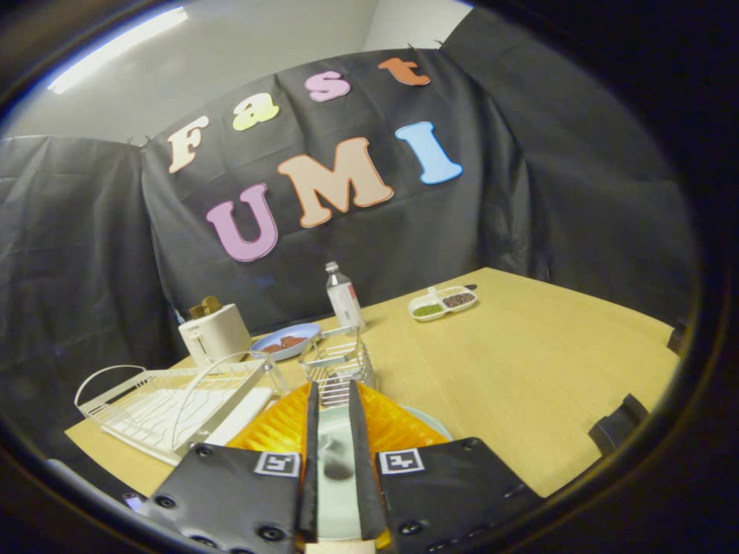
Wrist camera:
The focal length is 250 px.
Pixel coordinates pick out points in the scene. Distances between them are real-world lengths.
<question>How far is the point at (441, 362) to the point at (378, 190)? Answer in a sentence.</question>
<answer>I get 72.7 centimetres.</answer>
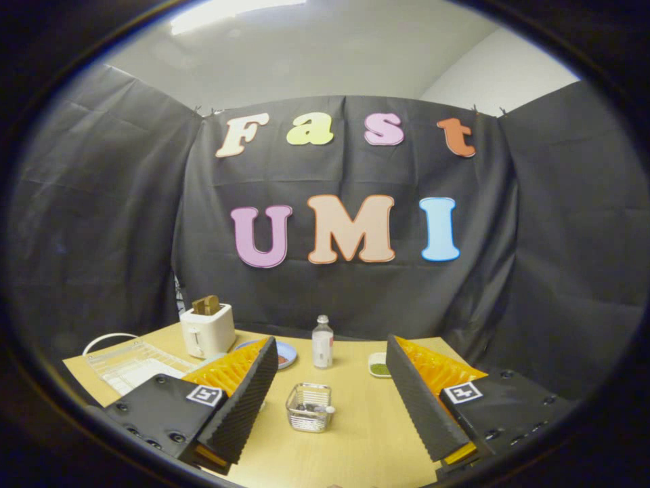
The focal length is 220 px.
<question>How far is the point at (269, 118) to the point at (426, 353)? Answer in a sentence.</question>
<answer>I get 132.6 centimetres.</answer>
